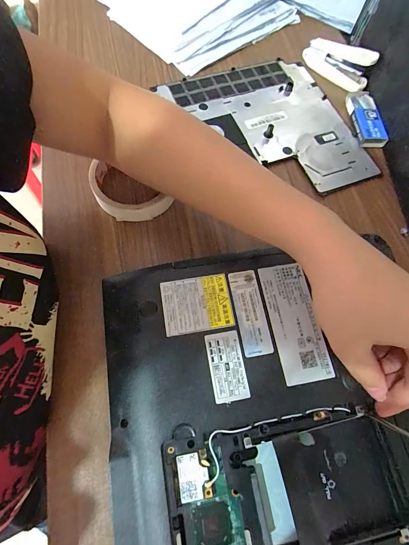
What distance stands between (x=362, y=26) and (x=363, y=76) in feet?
0.287

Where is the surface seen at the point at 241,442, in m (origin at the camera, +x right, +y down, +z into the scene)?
(0.026, 0.121, 0.194)

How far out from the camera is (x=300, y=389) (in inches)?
8.15

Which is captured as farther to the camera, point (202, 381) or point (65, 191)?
point (65, 191)

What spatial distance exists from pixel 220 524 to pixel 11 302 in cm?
20.6

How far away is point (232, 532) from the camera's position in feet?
0.607

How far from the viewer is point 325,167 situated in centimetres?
32.0

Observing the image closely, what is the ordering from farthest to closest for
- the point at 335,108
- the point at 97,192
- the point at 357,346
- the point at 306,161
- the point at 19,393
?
1. the point at 335,108
2. the point at 306,161
3. the point at 97,192
4. the point at 19,393
5. the point at 357,346

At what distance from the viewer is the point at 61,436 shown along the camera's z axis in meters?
0.216

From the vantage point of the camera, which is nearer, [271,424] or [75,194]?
[271,424]

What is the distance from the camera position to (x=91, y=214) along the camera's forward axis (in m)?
0.291

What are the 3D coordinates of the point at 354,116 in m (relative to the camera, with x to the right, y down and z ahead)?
(0.183, -0.190, 0.342)

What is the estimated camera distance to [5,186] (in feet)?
0.769

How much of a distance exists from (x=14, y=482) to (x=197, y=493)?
128 mm

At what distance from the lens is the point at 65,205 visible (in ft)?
0.972

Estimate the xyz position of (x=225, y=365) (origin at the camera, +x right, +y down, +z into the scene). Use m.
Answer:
(0.016, 0.071, 0.209)

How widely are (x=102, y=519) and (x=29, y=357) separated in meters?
0.130

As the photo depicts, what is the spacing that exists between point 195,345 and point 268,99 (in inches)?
12.81

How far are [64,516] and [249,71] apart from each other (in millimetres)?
503

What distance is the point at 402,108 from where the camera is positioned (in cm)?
31.5

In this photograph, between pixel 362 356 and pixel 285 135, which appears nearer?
pixel 362 356

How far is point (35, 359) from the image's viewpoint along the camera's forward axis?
19.8 centimetres

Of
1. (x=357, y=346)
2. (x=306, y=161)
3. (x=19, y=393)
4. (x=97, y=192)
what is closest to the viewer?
(x=357, y=346)
